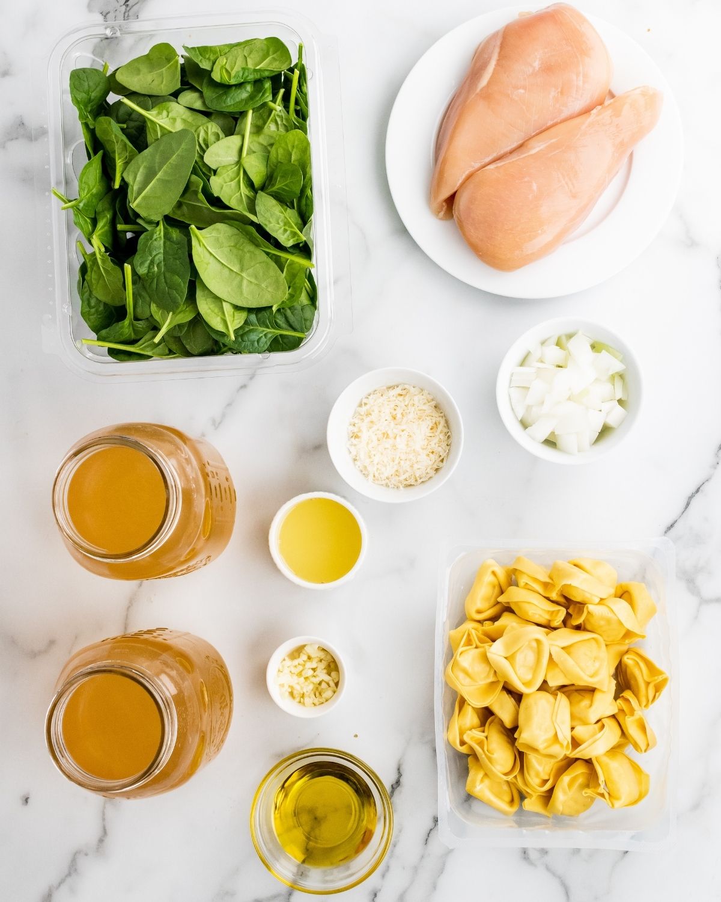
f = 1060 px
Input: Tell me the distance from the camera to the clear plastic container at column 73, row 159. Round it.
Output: roughly 71 centimeters
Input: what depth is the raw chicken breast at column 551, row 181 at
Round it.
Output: roughly 68 centimeters
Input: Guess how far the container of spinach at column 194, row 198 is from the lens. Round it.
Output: roughly 66 centimeters
